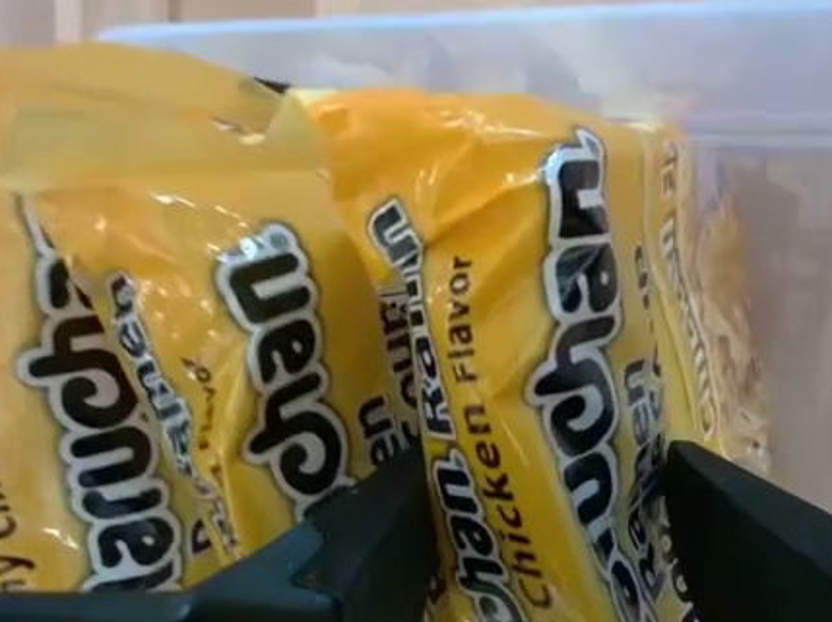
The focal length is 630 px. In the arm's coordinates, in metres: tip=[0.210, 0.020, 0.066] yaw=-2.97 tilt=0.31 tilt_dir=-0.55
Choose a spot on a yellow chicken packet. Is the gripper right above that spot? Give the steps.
Yellow chicken packet: pixel (536, 369)
Going straight down, the gripper lands at: (550, 464)
Gap right in the image ≈ 0.002 m
Gap up in the image ≈ 0.021 m
Image right, in the arm's axes = (cos(yaw), sin(yaw)) = (cos(-2.97), sin(-2.97)) = (-0.985, -0.171)
Image up, in the arm's axes = (-sin(yaw), cos(yaw)) = (0.171, -0.985)
Move = gap right · image right + gap up · image up = 0.002 · (-0.985, -0.171) + 0.021 · (0.171, -0.985) = (0.002, -0.021) m
Goal = tip + move = (0.210, 0.020) + (0.002, -0.021) = (0.212, -0.001) m
Distance to move = √(0.002² + (-0.021)²) = 0.021 m
Lined up (within 0.02 m)? 0.021 ≥ 0.02, so no
